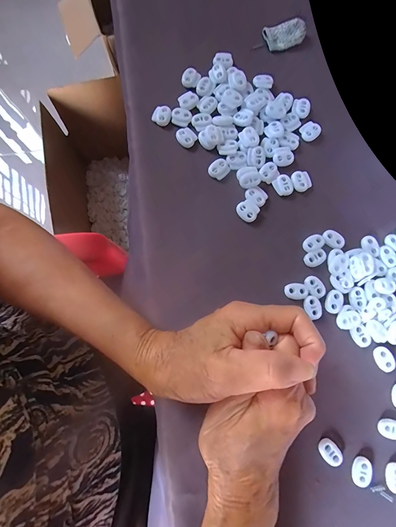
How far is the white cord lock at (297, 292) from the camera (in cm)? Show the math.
Edge pixels: (284, 292), (308, 292)
Physical size ≈ 2.3 cm
Apparent size = 308 - 284 = 24 px
Focal length ≈ 280 px
Distance from the camera = focal length × physical size / apparent size = 280 × 2.3 / 24 = 26.8 cm
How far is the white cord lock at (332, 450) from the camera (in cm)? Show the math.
Edge pixels: (320, 440), (340, 465)
Physical size ≈ 2.8 cm
Apparent size = √((340 - 320)² + (465 - 440)²) = 32 px
Distance from the camera = focal length × physical size / apparent size = 280 × 2.8 / 32 = 24.5 cm
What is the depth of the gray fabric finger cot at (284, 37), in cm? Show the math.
Edge pixels: (263, 40), (306, 27)
Physical size ≈ 5.1 cm
Apparent size = √((306 - 263)² + (40 - 27)²) = 45 px
Distance from the camera = focal length × physical size / apparent size = 280 × 5.1 / 45 = 31.7 cm
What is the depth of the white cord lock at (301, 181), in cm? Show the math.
Edge pixels: (296, 171), (304, 192)
Physical size ≈ 2.3 cm
Apparent size = √((304 - 296)² + (192 - 171)²) = 22 px
Distance from the camera = focal length × physical size / apparent size = 280 × 2.3 / 22 = 29.3 cm
